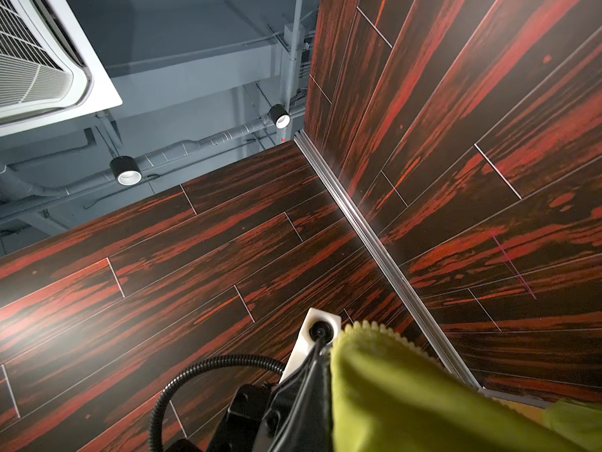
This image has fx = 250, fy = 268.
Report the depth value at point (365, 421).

7.0cm

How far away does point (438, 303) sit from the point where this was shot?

67.8cm

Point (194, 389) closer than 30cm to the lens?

No

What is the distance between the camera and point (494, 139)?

36.6cm

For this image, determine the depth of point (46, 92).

147.6cm

